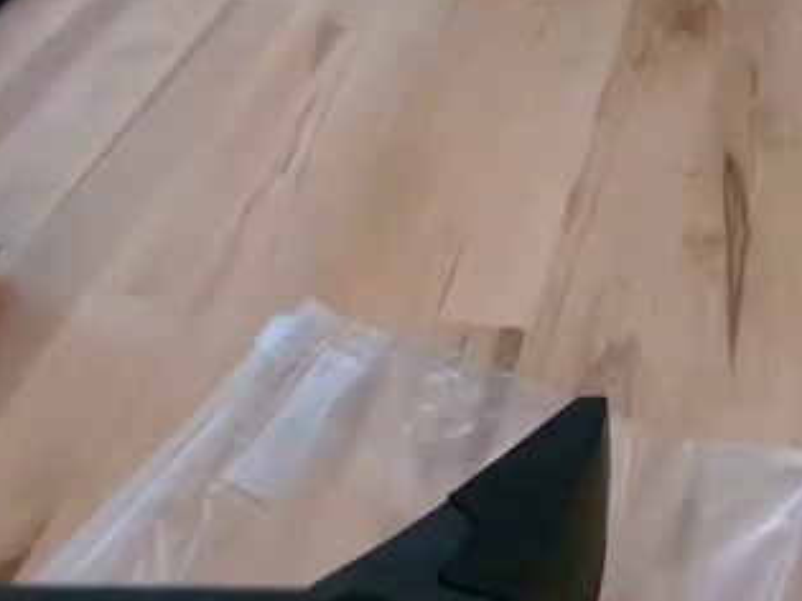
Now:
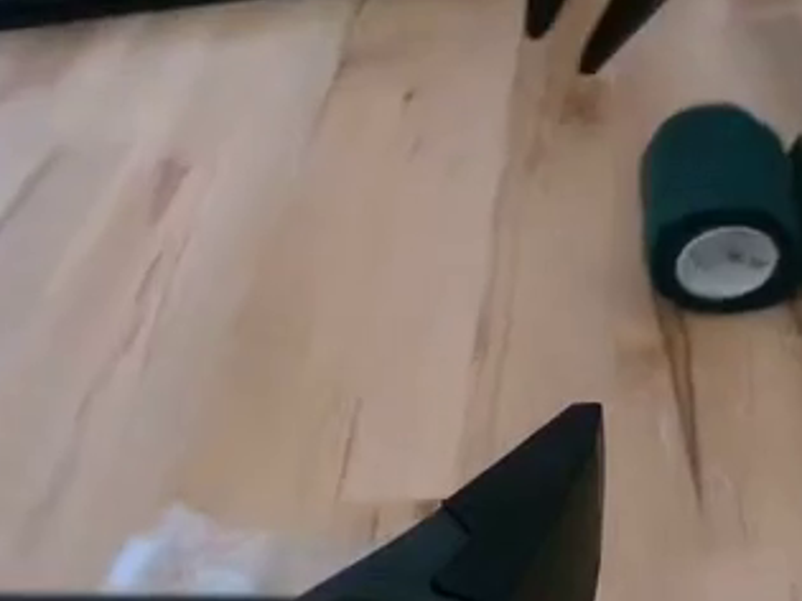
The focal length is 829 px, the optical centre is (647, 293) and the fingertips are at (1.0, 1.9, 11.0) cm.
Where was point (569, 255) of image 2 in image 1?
[658, 147]
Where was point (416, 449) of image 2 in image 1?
[504, 288]
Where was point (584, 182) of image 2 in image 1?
[682, 86]
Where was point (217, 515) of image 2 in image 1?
[342, 311]
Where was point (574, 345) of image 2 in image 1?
[647, 224]
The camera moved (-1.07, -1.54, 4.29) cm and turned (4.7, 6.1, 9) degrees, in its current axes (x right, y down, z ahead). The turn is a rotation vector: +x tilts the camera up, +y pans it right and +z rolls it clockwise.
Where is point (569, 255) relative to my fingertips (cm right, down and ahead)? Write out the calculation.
In image 1: (658, 147)
Lens distortion: small
With the camera's turn undone = (658, 147) rotated by (-4.7, -6.1, -9) degrees = (553, 222)
Parallax in y = 222 − 255 = -33 px
Pixels from centre = 222 − 293 = -71 px
Depth = (focal length × move down − pixels from centre × move ahead) / parallax = (829 × (-1.54) − (-71) × 4.29) / (-33) = (-1276.66 − (-304.59)) / (-33) = -972.07 / (-33) = 29.5 cm
Right of the camera = (x − centre x) × depth / focal length = (569 − 647) × 29.5 / 829 = -2.8 cm
Down from the camera = (y − centre y) × depth / focal length = (255 − 293) × 29.5 / 829 = -1.4 cm
From the fingertips = (right, down, depth) − fingertips = (-2.8, -1.4, 29.5) − (1.0, 1.9, 11.0) = (-3.8, -3.3, 18.5) cm
Between the fingers? no
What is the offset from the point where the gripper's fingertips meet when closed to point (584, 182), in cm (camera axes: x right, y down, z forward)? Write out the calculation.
In image 1: (682, 86)
Lens distortion: small
With the camera's turn undone = (682, 86) rotated by (-4.7, -6.1, -9) degrees = (567, 160)
Parallax in y = 160 − 182 = -22 px
Pixels from centre = 160 − 293 = -133 px
Depth = (focal length × move down − pixels from centre × move ahead) / parallax = (829 × (-1.54) − (-133) × 4.29) / (-22) = (-1276.66 − (-570.57)) / (-22) = -706.09 / (-22) = 32.1 cm
Right of the camera = (x − centre x) × depth / focal length = (584 − 647) × 32.1 / 829 = -2.4 cm
Down from the camera = (y − centre y) × depth / focal length = (182 − 293) × 32.1 / 829 = -4.3 cm
From the fingertips = (right, down, depth) − fingertips = (-2.4, -4.3, 32.1) − (1.0, 1.9, 11.0) = (-3.4, -6.2, 21.1) cm
Between the fingers? no
